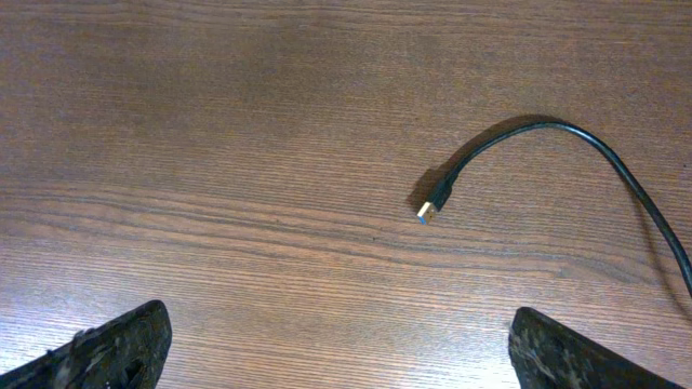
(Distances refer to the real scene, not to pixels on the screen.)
Question: What is the Euclidean distance between the spot at pixel 56,151 and the spot at pixel 274,264? Reply in plain English.
Answer: Somewhere around 0.191 m.

Question: Depth estimate for the spot at pixel 173,31, please. Reply in plain English.
Answer: Somewhere near 0.272 m.

Question: Tell me how far into the scene the spot at pixel 274,264 sits, measured from the camera. Reply in plain English.
Answer: That's 0.251 m.

Question: 0.1 m — is the spot at pixel 136,336 closer than that to the camera?
Answer: Yes

Question: what depth is the spot at pixel 199,287 at
Reply in plain English.
Answer: Roughly 0.252 m.

